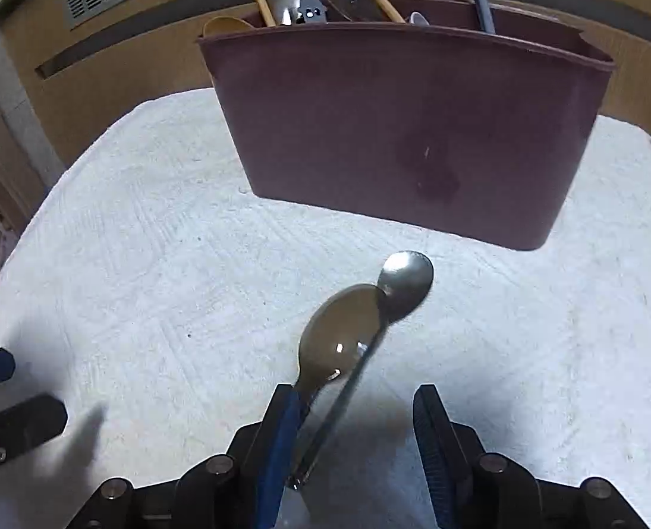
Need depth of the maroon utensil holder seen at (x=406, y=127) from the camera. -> 14.4 cm
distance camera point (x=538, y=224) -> 15.1 cm
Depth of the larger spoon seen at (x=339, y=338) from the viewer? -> 14.8 cm
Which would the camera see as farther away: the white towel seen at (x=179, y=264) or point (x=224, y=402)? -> the white towel seen at (x=179, y=264)
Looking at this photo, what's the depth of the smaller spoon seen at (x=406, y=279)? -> 15.8 cm
